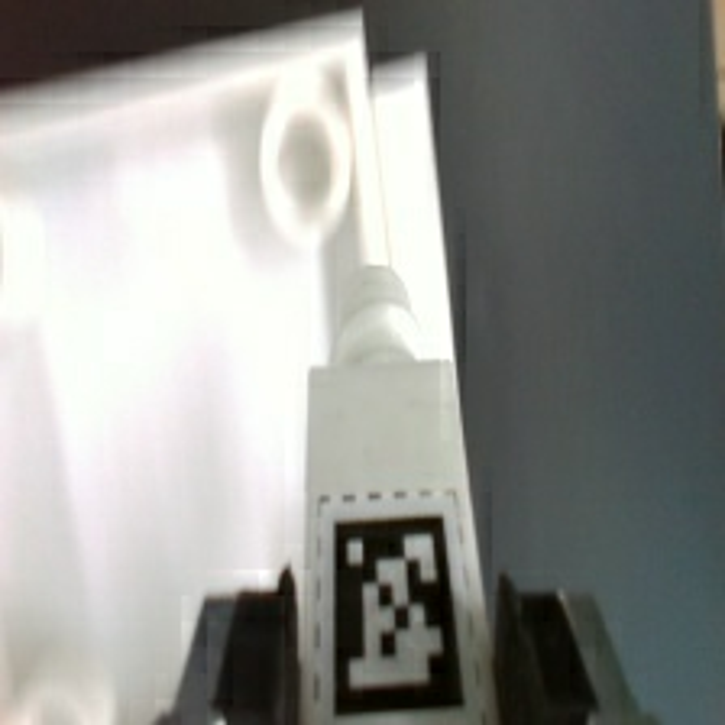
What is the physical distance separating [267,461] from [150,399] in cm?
4.8

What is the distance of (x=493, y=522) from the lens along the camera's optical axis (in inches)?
9.36

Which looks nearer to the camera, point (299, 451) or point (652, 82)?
point (299, 451)

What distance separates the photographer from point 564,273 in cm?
23.8

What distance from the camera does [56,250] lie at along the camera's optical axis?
19.5 centimetres

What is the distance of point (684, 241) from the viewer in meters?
0.249

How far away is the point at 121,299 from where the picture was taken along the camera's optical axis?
200 millimetres

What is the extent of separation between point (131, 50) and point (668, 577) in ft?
0.923

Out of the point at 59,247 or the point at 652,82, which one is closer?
the point at 59,247

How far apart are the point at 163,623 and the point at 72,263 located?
8.8cm

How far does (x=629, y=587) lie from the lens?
0.254m

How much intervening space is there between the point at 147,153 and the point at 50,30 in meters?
0.042

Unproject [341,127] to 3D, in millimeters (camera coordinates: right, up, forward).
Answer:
(-10, 48, 191)

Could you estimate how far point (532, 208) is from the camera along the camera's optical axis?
23.3 cm

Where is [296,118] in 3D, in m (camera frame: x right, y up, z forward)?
(-0.027, 0.050, 0.190)

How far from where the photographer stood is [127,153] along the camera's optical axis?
0.199 metres

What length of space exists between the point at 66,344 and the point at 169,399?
3.9cm

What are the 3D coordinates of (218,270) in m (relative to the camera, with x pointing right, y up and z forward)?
(-0.060, 0.020, 0.207)

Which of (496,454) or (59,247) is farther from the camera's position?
(496,454)

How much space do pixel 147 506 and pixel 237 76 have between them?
0.104 meters

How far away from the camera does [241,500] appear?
214 mm
